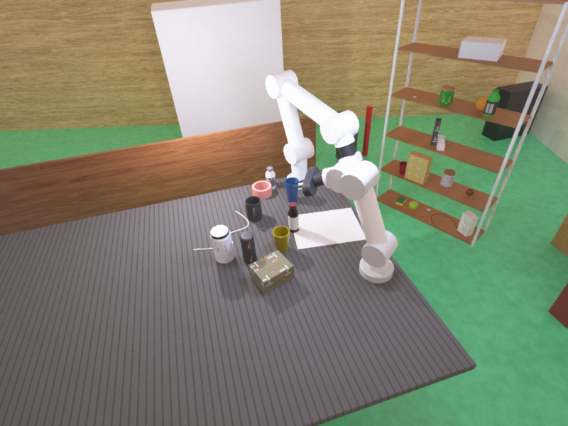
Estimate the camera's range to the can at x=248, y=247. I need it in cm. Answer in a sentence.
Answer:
The distance between the camera and the can at x=248, y=247 comes out to 131 centimeters.
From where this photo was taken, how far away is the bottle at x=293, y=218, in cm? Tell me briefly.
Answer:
The depth at the bottle at x=293, y=218 is 145 centimeters.
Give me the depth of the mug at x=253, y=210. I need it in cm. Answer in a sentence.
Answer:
Measured from the camera, the mug at x=253, y=210 is 151 centimeters away.
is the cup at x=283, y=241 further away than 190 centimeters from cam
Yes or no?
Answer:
no
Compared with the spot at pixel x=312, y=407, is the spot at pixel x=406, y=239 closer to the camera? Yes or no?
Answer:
no
